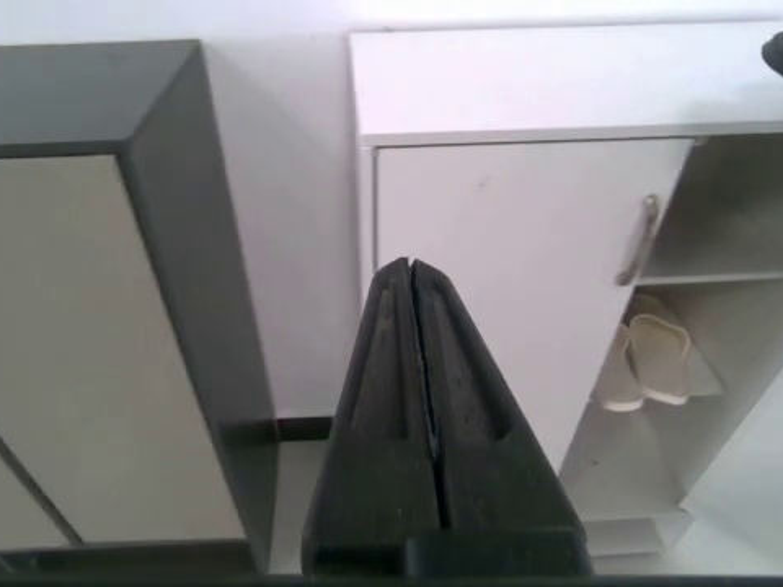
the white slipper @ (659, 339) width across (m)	0.08
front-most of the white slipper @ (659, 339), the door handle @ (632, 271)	door handle
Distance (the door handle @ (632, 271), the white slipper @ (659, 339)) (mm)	319
